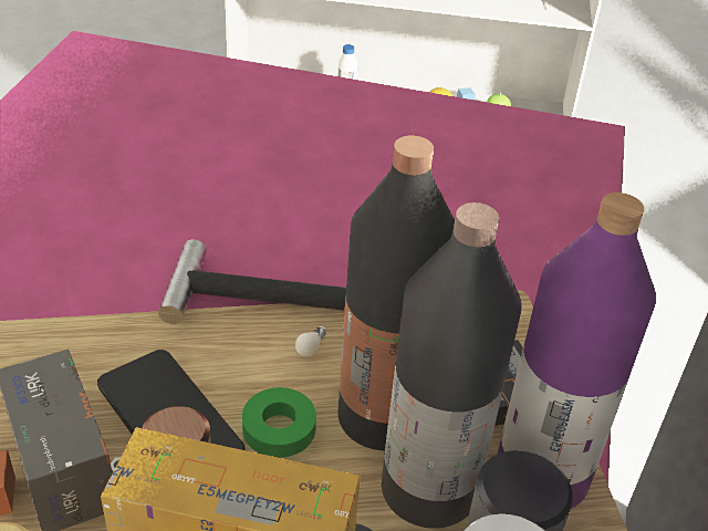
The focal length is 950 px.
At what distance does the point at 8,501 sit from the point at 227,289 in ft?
1.04

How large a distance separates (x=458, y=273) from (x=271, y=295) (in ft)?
1.27

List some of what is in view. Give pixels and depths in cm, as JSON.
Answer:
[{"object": "bottle", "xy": [379, 281], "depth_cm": 75.4}, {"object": "bulb", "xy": [310, 342], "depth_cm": 95.8}]

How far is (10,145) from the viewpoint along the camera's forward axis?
4.038ft

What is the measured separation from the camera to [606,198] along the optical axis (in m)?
0.68

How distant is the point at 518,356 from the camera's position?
3.119ft

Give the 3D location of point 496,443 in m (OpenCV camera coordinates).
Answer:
(0.135, 0.169, 0.901)

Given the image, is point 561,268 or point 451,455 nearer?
point 561,268

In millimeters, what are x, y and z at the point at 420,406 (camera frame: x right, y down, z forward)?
(52, 109, 732)

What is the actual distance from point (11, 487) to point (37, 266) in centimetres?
31.0

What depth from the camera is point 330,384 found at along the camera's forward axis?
94.6cm

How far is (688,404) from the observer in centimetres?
154.1

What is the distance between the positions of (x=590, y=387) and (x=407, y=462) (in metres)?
0.16

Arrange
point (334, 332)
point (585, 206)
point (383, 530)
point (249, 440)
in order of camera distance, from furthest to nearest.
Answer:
point (585, 206), point (334, 332), point (249, 440), point (383, 530)

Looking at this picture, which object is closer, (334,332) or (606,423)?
(606,423)

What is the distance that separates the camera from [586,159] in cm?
128.0

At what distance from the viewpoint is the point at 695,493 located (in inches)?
54.55

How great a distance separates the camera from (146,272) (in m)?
1.06
